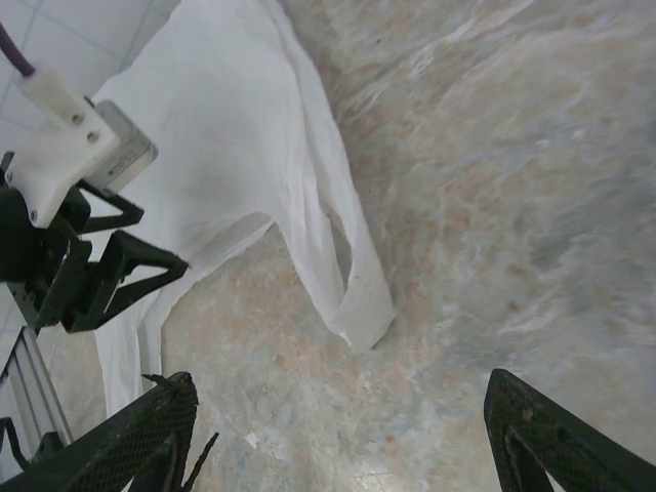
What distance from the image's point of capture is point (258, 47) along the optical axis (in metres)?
0.386

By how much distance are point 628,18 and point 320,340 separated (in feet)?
0.770

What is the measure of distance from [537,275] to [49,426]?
53.5cm

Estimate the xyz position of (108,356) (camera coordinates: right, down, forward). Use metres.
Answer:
(-0.229, 0.112, 0.408)

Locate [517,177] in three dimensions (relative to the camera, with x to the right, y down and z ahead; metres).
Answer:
(0.095, -0.035, 0.205)

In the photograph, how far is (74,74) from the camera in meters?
0.520

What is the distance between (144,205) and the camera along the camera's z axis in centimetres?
44.7

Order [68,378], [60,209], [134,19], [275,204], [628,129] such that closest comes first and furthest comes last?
1. [628,129]
2. [60,209]
3. [275,204]
4. [68,378]
5. [134,19]

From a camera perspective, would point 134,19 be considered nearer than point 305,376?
No

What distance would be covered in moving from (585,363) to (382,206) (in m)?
0.135

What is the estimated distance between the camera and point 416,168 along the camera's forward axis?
0.243 metres

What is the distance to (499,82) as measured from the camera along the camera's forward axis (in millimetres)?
224

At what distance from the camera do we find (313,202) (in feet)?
0.757

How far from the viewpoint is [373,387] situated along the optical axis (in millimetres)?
224

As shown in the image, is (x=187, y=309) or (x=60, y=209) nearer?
(x=60, y=209)

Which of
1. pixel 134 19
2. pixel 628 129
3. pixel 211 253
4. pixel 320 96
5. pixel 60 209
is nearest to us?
pixel 628 129

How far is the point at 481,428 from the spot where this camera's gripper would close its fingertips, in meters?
0.123

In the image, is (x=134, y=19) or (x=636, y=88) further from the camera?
(x=134, y=19)

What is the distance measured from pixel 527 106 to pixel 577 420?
187 millimetres

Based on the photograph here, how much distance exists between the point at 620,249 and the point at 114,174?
0.269 meters

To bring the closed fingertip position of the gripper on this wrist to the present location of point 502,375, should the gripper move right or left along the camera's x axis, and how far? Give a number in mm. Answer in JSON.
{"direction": "right", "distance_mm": 35}

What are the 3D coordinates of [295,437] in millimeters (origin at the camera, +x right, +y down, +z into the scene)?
(-22, 118, 247)

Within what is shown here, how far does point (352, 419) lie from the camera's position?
0.743 feet

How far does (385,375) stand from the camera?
22.1 centimetres

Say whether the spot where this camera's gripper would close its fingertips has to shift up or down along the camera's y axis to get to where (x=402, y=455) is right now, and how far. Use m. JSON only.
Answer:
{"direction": "down", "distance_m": 0.072}

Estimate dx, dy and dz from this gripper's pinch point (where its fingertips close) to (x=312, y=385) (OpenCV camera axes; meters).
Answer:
(-0.014, 0.052, 0.154)

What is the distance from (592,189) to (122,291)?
0.283m
